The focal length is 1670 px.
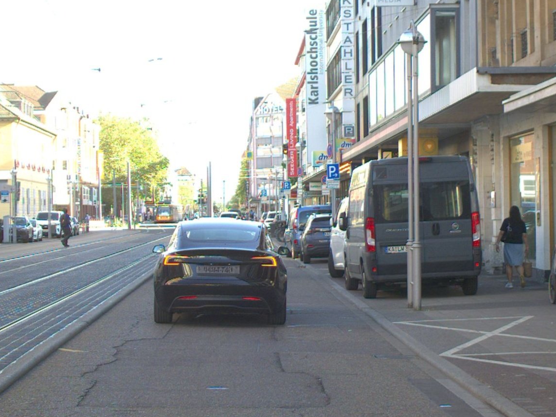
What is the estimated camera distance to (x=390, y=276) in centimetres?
2894

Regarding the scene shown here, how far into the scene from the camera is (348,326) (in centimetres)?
2219

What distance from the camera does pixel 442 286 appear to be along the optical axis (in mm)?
31220

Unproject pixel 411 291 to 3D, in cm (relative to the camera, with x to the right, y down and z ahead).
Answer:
(241, 150, 3025)

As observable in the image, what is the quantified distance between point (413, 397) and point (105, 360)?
413cm

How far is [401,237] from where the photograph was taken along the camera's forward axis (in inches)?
1138

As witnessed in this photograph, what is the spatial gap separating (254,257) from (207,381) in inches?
284

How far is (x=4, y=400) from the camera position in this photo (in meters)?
13.1

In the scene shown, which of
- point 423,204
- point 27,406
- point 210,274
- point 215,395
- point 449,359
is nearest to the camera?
point 27,406

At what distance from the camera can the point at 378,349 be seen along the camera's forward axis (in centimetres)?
1874

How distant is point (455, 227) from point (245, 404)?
16.2 metres

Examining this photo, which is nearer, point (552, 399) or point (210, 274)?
point (552, 399)

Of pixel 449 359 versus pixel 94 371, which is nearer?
pixel 94 371

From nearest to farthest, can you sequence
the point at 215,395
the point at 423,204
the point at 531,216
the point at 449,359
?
the point at 215,395, the point at 449,359, the point at 423,204, the point at 531,216

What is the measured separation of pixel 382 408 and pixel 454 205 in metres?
16.4

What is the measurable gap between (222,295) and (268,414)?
960 centimetres

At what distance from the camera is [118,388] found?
14.2 metres

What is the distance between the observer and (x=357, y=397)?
13622mm

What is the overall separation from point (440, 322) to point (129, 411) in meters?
10.3

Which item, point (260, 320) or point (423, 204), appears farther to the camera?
point (423, 204)

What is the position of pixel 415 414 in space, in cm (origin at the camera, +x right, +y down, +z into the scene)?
(103, 154, 1252)

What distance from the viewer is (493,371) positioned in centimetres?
1568

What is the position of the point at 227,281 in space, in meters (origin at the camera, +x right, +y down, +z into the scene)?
(-0.66, 0.96, 21.93)
